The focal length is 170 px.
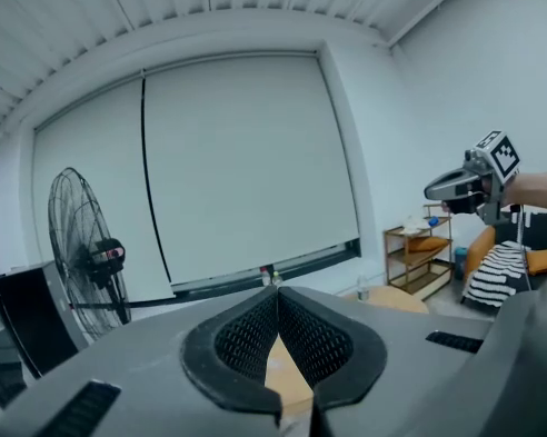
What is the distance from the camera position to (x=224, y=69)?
3.792 feet

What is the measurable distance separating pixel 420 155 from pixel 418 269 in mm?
1220

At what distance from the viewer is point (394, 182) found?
1325mm

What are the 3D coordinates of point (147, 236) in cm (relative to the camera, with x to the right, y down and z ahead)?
(-101.3, 15.9, 117.4)

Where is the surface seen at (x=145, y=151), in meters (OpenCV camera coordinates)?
(-1.055, -0.529, 1.116)

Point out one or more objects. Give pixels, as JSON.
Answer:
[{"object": "tabletop", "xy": [287, 375]}]

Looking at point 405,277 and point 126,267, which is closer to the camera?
point 126,267

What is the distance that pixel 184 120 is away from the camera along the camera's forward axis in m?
1.148

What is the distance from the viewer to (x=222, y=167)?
4.088ft

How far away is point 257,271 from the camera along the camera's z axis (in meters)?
1.549

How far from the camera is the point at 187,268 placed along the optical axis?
1259 mm

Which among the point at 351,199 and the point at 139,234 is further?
the point at 351,199

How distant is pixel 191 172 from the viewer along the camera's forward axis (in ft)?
3.954

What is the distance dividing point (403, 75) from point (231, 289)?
303.5cm

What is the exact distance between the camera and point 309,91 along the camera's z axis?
1318 millimetres

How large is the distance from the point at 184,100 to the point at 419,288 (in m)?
2.661

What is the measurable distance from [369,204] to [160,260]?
1.810m
